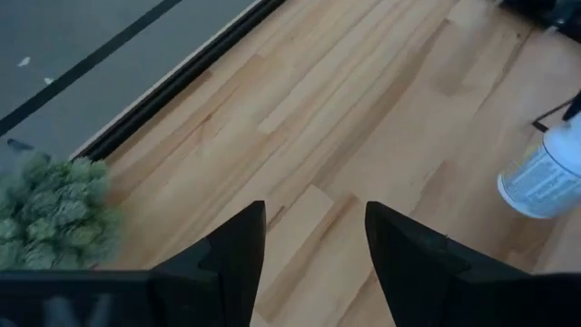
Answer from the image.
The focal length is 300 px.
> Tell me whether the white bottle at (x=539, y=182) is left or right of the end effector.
Right.
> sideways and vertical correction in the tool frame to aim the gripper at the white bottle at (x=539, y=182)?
Right 18.0 centimeters, down 3.3 centimeters.
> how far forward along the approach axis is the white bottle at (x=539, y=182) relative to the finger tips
Around 11.1 centimeters.
